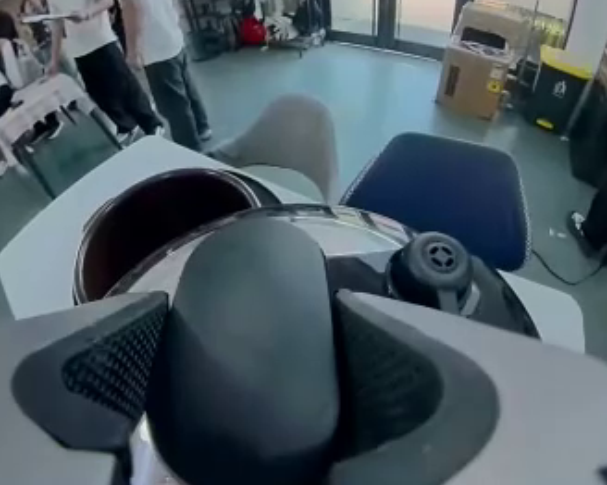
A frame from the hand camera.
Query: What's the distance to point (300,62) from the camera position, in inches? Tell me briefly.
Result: The camera sees point (300,62) at a depth of 122 inches.
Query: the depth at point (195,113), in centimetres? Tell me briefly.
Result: Point (195,113) appears at a camera distance of 199 centimetres.
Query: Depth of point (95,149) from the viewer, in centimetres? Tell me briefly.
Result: The range from the camera to point (95,149) is 219 centimetres.
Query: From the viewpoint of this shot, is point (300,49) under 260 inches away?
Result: yes
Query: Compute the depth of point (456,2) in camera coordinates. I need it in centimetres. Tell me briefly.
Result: In this image, the depth of point (456,2) is roughly 222 centimetres.
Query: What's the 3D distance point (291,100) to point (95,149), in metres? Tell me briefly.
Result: The real-world distance between point (291,100) and point (95,149) is approximately 2.44 metres.
